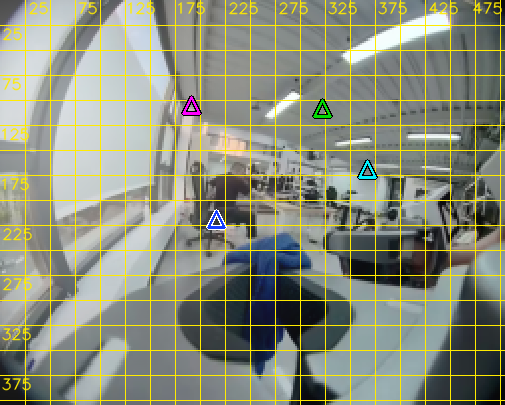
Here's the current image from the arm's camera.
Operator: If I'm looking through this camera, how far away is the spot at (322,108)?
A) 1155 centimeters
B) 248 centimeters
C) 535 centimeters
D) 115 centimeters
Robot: B) 248 centimeters
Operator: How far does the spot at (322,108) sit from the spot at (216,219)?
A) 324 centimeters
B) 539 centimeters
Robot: A) 324 centimeters
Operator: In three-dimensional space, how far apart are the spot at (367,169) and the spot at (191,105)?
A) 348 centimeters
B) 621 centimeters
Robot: B) 621 centimeters
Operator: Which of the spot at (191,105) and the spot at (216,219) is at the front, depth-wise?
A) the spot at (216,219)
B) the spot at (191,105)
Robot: A) the spot at (216,219)
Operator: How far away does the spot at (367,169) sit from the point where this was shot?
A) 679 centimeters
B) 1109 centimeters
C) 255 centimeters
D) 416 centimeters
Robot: D) 416 centimeters
